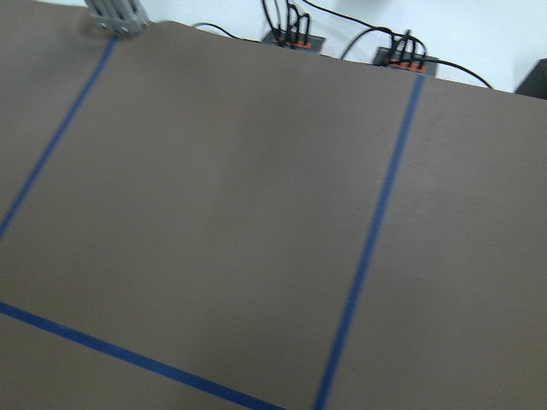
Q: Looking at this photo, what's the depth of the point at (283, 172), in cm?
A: 45.2 cm
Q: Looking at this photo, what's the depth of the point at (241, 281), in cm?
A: 41.0 cm
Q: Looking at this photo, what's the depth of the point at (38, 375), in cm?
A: 39.5 cm
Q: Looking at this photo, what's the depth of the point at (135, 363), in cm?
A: 39.0 cm
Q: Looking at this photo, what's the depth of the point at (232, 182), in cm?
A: 45.3 cm
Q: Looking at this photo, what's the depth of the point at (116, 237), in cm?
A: 44.3 cm
